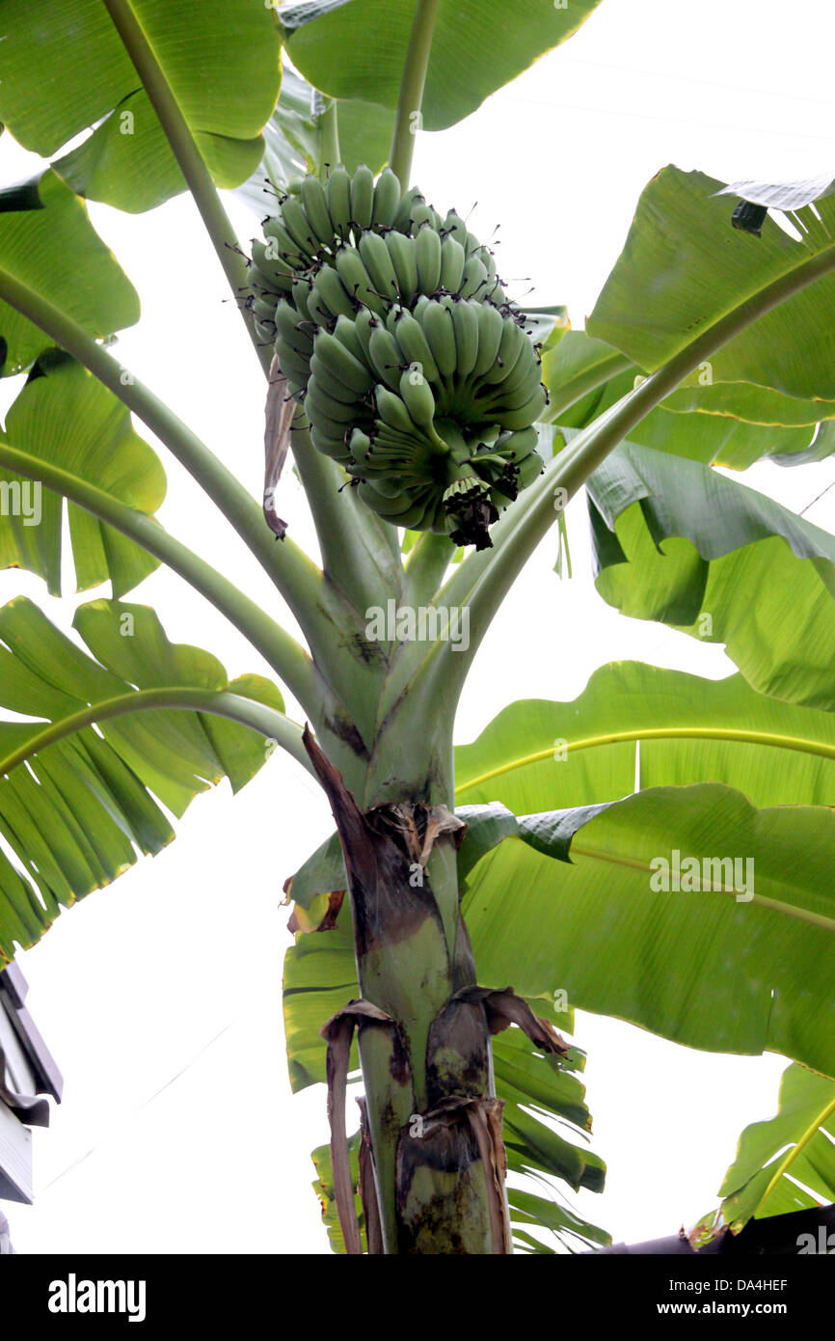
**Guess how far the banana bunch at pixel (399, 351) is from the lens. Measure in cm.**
The camera is 194.6 cm from the banana bunch at pixel (399, 351).

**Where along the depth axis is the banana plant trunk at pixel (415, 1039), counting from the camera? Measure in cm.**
Maybe 206.9 cm.

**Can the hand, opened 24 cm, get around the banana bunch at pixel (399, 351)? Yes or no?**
no

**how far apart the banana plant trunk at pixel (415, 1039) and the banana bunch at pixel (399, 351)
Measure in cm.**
Straight line: 100.7 cm.

